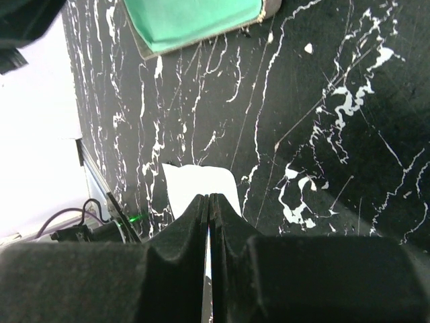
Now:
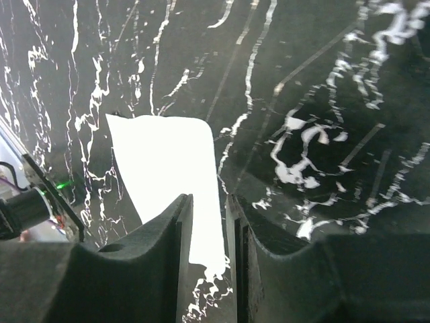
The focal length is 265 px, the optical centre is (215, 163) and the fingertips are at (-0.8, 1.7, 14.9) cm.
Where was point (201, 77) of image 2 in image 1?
[224, 136]
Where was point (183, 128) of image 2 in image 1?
[215, 176]
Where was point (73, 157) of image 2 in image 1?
[141, 196]
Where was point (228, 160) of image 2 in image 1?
[248, 202]
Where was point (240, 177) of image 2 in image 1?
[258, 217]
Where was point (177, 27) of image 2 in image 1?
[206, 101]
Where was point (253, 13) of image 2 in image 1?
[253, 92]
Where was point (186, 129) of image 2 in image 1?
[217, 176]
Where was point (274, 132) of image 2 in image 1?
[279, 180]
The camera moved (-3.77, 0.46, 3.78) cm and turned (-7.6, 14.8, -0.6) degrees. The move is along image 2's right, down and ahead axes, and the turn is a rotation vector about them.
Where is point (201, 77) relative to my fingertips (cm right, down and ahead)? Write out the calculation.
In image 1: (224, 136)
Lens distortion: small
Corrected for the turn = (224, 136) rotated by (7.6, -14.8, 0.6) degrees = (154, 98)
Disparity in x = 154 - 201 = -47 px
Pixels from centre = 154 - 215 = -61 px
Depth = (focal length · move right - pixels from centre · move ahead) / disparity = (265 · (-3.77) - (-61) · 3.78) / (-47) = (-999.05 - (-230.58)) / (-47) = -768.47 / (-47) = 16.4 cm
Right of the camera = (x - centre x) · depth / focal length = (201 - 215) · 16.4 / 265 = -0.9 cm
Down from the camera = (y - centre y) · depth / focal length = (77 - 163) · 16.4 / 265 = -5.3 cm
From the fingertips = (right, down, depth) - fingertips = (-0.9, -5.3, 16.4) - (-0.8, 1.7, 14.9) = (-0.1, -7.0, 1.5) cm
Would the fingertips close on that exact spot? no
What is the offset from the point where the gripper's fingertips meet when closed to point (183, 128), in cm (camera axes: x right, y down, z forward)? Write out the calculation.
In image 1: (215, 176)
Lens distortion: small
Corrected for the turn = (215, 176) rotated by (7.6, -14.8, 0.6) degrees = (145, 140)
Disparity in x = 145 - 183 = -38 px
Pixels from centre = 145 - 215 = -70 px
Depth = (focal length · move right - pixels from centre · move ahead) / disparity = (265 · (-3.77) - (-70) · 3.78) / (-38) = (-999.05 - (-264.6)) / (-38) = -734.45 / (-38) = 19.3 cm
Right of the camera = (x - centre x) · depth / focal length = (183 - 215) · 19.3 / 265 = -2.3 cm
Down from the camera = (y - centre y) · depth / focal length = (128 - 163) · 19.3 / 265 = -2.5 cm
From the fingertips = (right, down, depth) - fingertips = (-2.3, -2.5, 19.3) - (-0.8, 1.7, 14.9) = (-1.5, -4.2, 4.4) cm
Would the fingertips close on that exact spot? no
